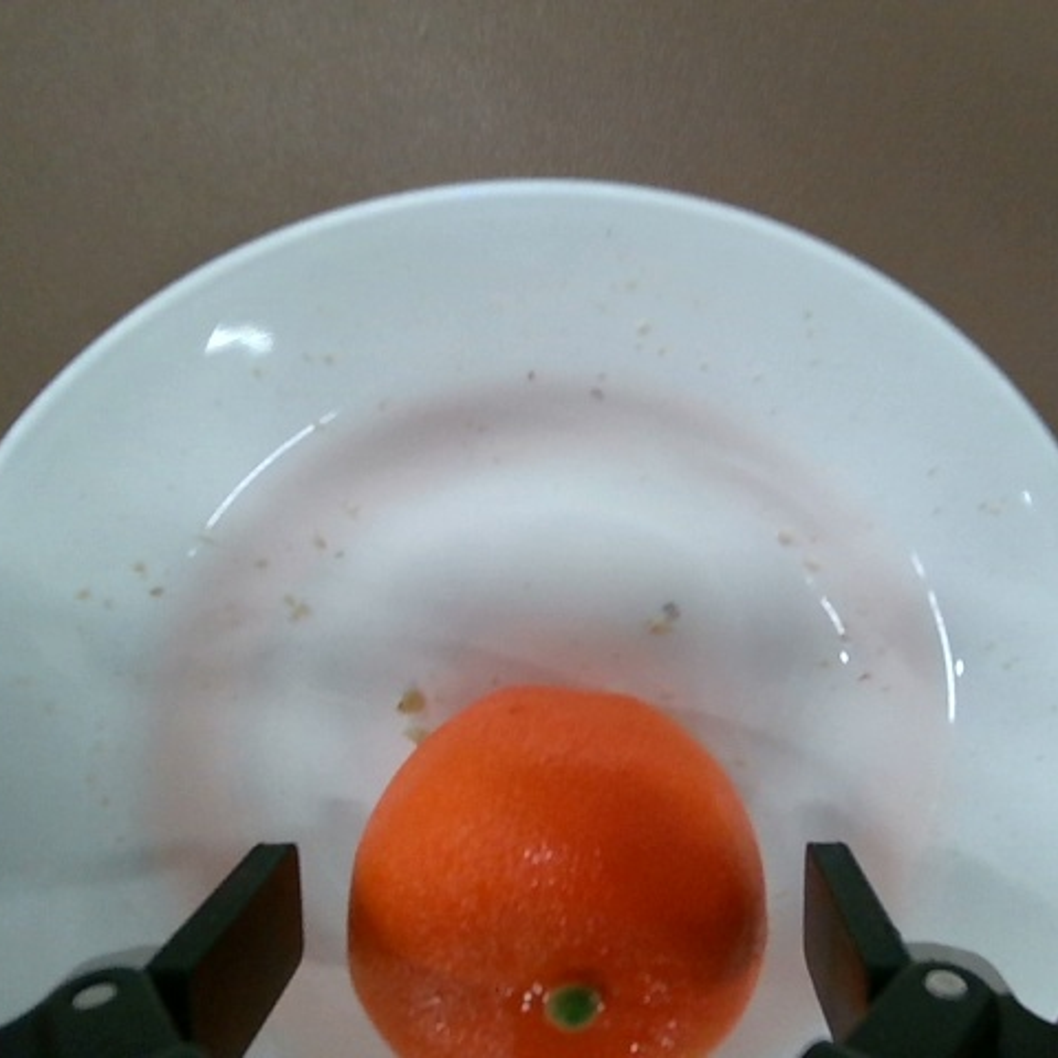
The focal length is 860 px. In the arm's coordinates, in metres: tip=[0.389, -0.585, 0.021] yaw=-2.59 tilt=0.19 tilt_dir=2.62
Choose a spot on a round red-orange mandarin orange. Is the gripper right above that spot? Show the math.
Round red-orange mandarin orange: at (558, 871)
Spot straight below the gripper: (555, 861)
Offset right in the image ≈ 0.001 m
Offset up in the image ≈ 0.023 m
Image right, in the arm's axes = (cos(yaw), sin(yaw)) = (cos(-2.59), sin(-2.59)) = (-0.852, -0.524)
Image up, in the arm's axes = (-sin(yaw), cos(yaw)) = (0.524, -0.852)
Move = offset right × image right + offset up × image up = 0.001 × (-0.852, -0.524) + 0.023 × (0.524, -0.852) = (0.011, -0.020) m
Goal = tip + move = (0.389, -0.585) + (0.011, -0.020) = (0.400, -0.605) m
Distance to move = √(0.011² + (-0.020)²) = 0.023 m
Lined up (within 0.02 m)? 0.023 ≥ 0.02, so no
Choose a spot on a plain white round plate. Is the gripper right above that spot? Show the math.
Plain white round plate: at (162, 552)
Spot straight below the gripper: (555, 861)
Offset right in the image ≈ -0.069 m
Offset up in the image ≈ 0.062 m
Image right, in the arm's axes = (cos(yaw), sin(yaw)) = (cos(-2.59), sin(-2.59)) = (-0.852, -0.524)
Image up, in the arm's axes = (-sin(yaw), cos(yaw)) = (0.524, -0.852)
Move = offset right × image right + offset up × image up = -0.069 × (-0.852, -0.524) + 0.062 × (0.524, -0.852) = (0.091, -0.017) m
Goal = tip + move = (0.389, -0.585) + (0.091, -0.017) = (0.480, -0.602) m
Distance to move = √(0.091² + (-0.017)²) = 0.093 m
Lined up (within 0.02 m)? 0.093 ≥ 0.02, so no
